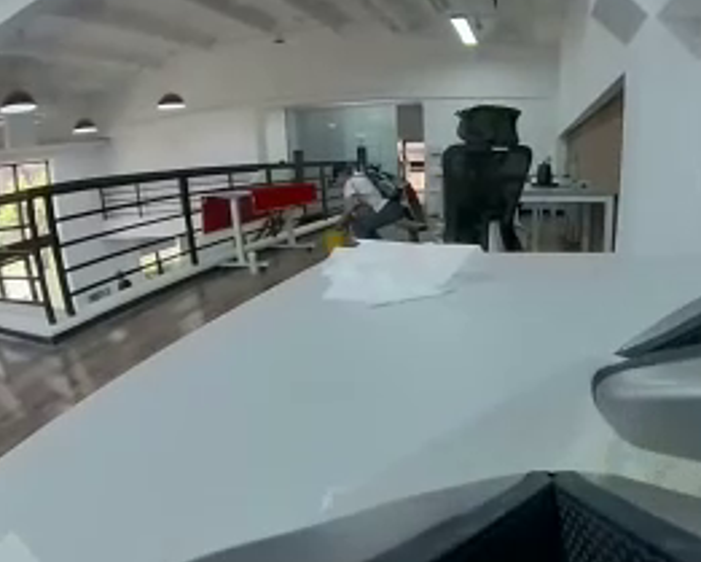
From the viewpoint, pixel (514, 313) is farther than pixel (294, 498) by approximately 22.5 centimetres.
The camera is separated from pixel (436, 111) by 486.0 centimetres.
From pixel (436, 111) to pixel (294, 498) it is 521.5 centimetres.
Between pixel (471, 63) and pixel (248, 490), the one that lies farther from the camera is pixel (471, 63).
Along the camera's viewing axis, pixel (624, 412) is 9.4 centimetres out.
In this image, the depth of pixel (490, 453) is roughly 25.3 centimetres.
